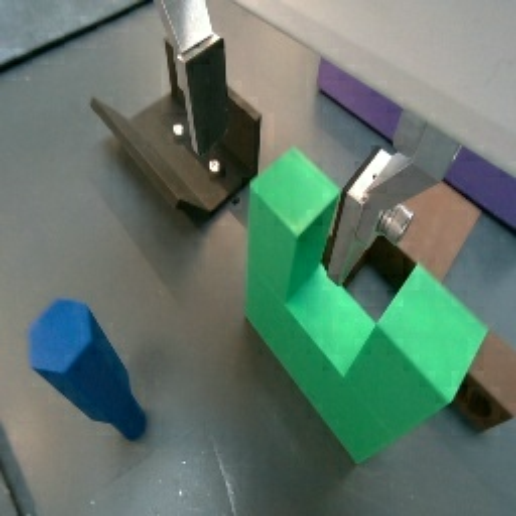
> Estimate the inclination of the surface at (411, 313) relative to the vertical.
89 degrees
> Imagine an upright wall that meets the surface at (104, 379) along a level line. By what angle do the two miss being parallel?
1 degree
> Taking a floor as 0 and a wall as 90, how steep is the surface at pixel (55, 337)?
1 degree
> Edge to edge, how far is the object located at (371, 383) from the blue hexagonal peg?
7.3 centimeters
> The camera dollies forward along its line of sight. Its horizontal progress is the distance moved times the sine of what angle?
34 degrees
